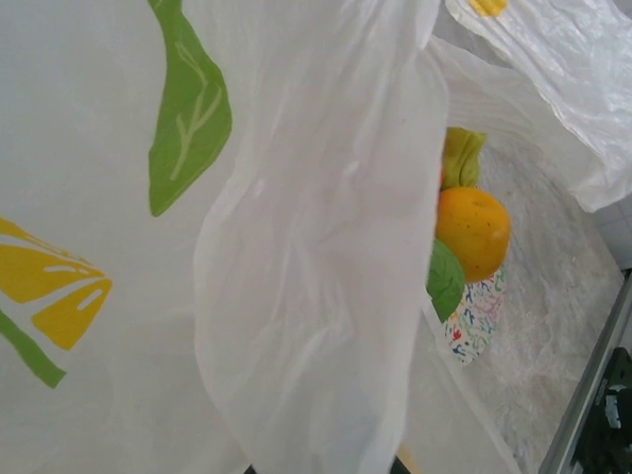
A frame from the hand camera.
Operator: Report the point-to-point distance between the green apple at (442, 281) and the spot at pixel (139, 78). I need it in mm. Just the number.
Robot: 243
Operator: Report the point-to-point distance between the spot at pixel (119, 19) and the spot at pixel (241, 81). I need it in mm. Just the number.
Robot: 90
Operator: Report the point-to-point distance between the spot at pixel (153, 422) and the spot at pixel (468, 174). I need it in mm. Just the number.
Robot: 301
